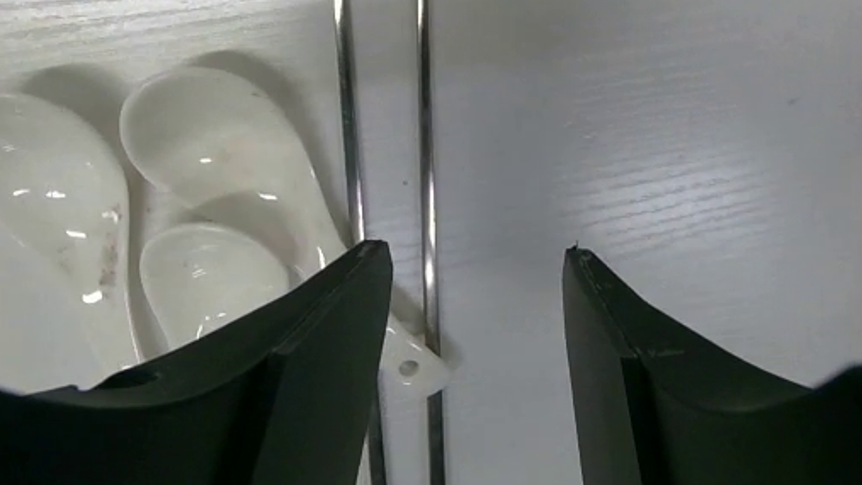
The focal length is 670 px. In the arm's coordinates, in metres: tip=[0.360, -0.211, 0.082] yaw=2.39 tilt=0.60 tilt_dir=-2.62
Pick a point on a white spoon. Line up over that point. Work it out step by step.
White spoon: pixel (34, 165)
Going straight down, the gripper lands at: (438, 170)
Error right in the picture: about -0.115 m
Error up in the picture: about 0.009 m
Picture right, in the arm's axes = (cos(yaw), sin(yaw)) = (cos(2.39), sin(2.39)) = (-0.731, 0.683)
Picture up, in the arm's axes = (-sin(yaw), cos(yaw)) = (-0.683, -0.731)
Move = error right * picture right + error up * picture up = -0.115 * (-0.731, 0.683) + 0.009 * (-0.683, -0.731) = (0.078, -0.085) m
New position = tip + move = (0.360, -0.211) + (0.078, -0.085) = (0.438, -0.296) m
Length of the move = sqrt(0.078^2 + (-0.085)^2) = 0.115 m
Already lined up (within 0.02 m)? 0.115 >= 0.02, so no
